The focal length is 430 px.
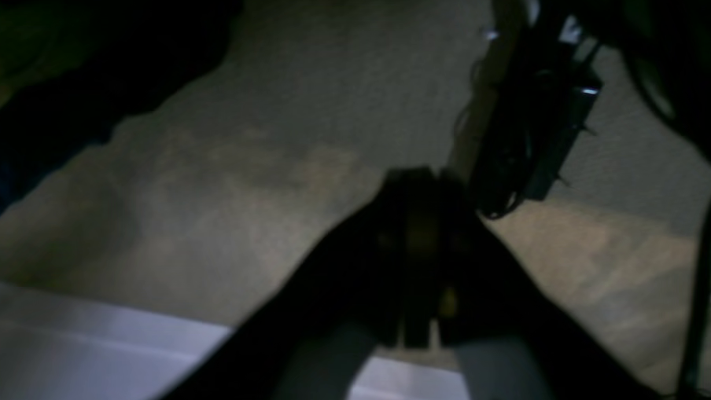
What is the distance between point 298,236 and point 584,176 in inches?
21.36

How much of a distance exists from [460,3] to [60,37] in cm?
57.4

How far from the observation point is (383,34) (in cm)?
59.1

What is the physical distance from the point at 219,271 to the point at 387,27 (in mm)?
655

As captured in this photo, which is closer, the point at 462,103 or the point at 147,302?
the point at 462,103

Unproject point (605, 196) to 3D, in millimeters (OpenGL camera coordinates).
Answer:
(432, 8, -691)

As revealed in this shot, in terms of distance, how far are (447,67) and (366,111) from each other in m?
0.139

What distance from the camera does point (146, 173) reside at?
840 millimetres

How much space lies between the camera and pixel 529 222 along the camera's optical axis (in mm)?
757

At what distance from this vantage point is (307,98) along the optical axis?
0.676 m

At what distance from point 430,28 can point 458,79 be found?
7.9 cm

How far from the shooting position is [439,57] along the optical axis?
0.592m

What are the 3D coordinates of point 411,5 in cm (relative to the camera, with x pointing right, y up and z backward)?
(7.5, 25.2, -56.2)

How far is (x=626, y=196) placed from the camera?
682mm

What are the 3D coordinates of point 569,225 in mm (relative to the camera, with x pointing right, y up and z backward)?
(396, -47, -745)

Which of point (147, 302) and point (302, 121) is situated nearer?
point (302, 121)

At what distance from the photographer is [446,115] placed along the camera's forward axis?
0.640 metres

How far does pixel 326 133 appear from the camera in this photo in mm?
704

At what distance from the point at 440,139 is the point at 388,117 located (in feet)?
0.284

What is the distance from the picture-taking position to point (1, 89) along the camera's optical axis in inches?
30.22

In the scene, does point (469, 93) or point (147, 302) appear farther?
point (147, 302)
